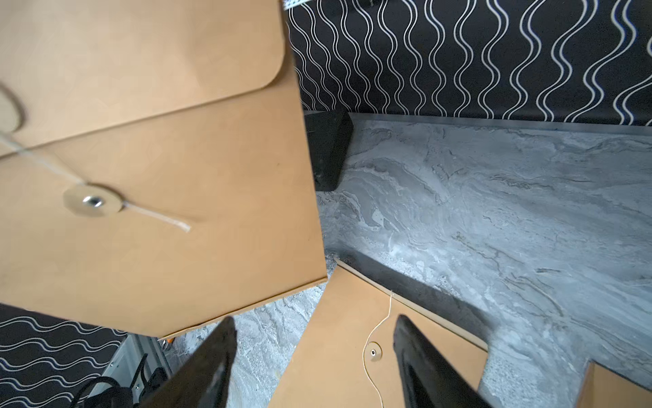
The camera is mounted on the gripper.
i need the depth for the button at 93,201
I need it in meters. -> 0.134 m, roughly.
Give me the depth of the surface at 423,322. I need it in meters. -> The depth is 0.330 m.
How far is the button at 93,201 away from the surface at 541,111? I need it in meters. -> Just about 0.596 m.
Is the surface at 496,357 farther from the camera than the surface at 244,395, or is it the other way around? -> My answer is the surface at 244,395.
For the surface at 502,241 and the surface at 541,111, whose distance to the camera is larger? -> The farther one is the surface at 541,111.
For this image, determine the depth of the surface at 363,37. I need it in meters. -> 0.464 m or so.
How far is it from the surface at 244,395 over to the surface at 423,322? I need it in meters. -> Somewhere around 0.339 m.
